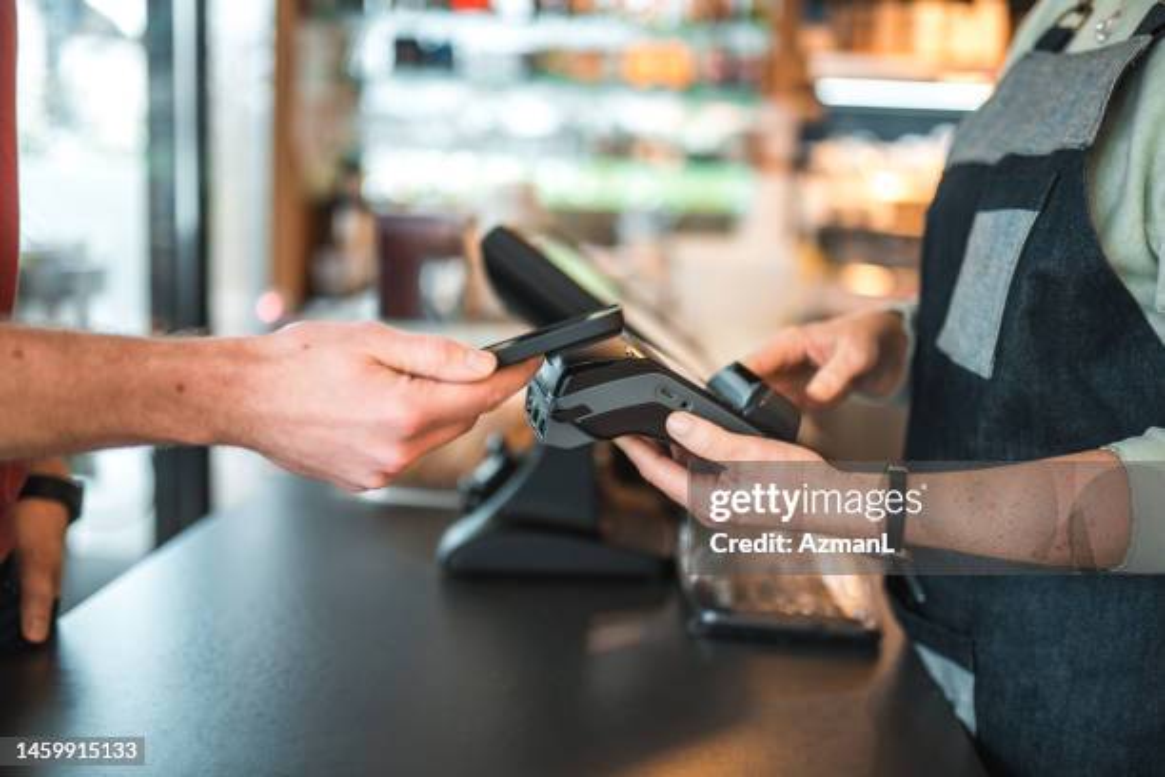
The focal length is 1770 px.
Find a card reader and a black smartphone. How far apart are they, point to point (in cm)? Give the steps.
Card reader: pixel (644, 397), depth ≈ 105.0 cm
Black smartphone: pixel (560, 336), depth ≈ 103.5 cm
Offset in the image plane ≈ 6.1 cm
Depth offset = 105.0 - 103.5 = 1.5 cm
Total distance = √(offset in the image plane² + depth offset²) = √(6.1² + 1.5²) = 6.3 cm
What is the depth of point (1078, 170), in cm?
112.1
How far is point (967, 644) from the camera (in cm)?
117.1
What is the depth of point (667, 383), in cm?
105.4
